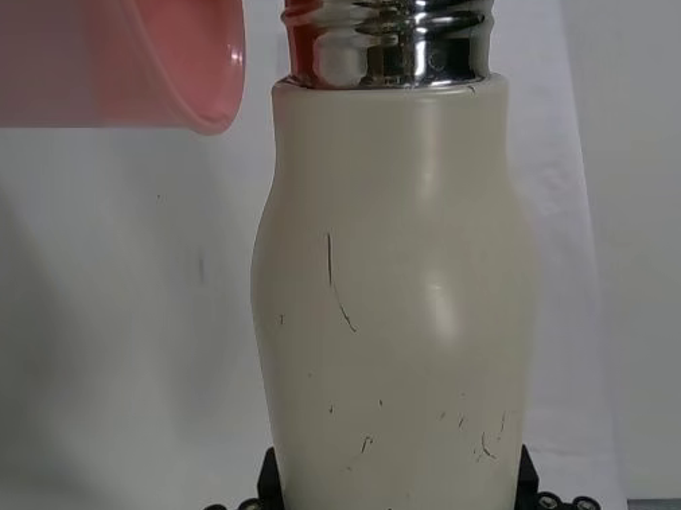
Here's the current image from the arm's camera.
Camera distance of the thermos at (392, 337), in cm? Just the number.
10.7
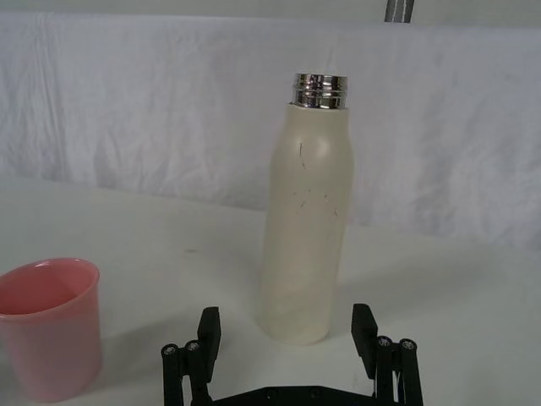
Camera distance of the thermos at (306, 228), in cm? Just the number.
26.1
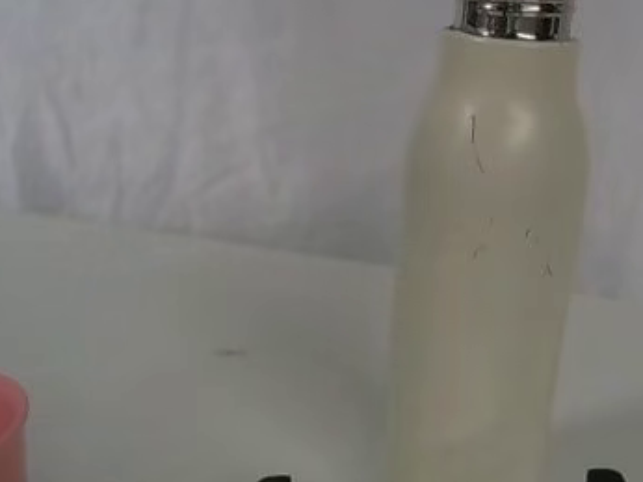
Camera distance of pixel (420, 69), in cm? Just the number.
57.3
